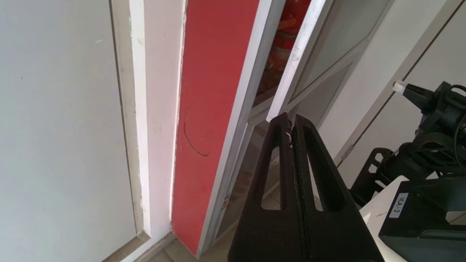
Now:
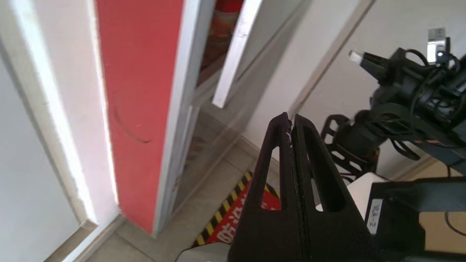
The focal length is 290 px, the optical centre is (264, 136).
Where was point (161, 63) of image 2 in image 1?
[227, 82]
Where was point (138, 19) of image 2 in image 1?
[214, 47]
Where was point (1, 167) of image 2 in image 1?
[94, 160]
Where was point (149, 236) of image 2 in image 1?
[193, 257]
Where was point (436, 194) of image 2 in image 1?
[463, 193]
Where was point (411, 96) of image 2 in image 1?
[454, 125]
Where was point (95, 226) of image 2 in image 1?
[148, 238]
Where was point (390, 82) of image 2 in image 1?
[432, 110]
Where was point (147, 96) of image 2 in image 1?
[212, 111]
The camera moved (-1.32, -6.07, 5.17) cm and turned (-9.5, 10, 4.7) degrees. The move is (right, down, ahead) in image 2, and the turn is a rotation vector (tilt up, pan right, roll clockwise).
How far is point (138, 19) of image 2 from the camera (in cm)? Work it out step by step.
In image 1: (214, 47)
Lens distortion: small
Corrected for the turn = (214, 47) rotated by (9.5, -10, -4.7) degrees = (144, -8)
Shift in y = -8 - 19 = -27 px
Pixels from centre = -8 - 136 = -144 px
Depth = (focal length · move down - pixels from centre · move ahead) / shift = (290 · (-6.07) - (-144) · 5.17) / (-27) = (-1760.3 - (-744.48)) / (-27) = -1015.82 / (-27) = 37.6 cm
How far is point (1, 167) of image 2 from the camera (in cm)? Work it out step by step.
In image 1: (94, 160)
Lens distortion: small
Corrected for the turn = (94, 160) rotated by (9.5, -10, -4.7) degrees = (19, 130)
Shift in y = 130 - 167 = -37 px
Pixels from centre = 130 - 136 = -6 px
Depth = (focal length · move down - pixels from centre · move ahead) / shift = (290 · (-6.07) - (-6) · 5.17) / (-37) = (-1760.3 - (-31.02)) / (-37) = -1729.28 / (-37) = 46.7 cm
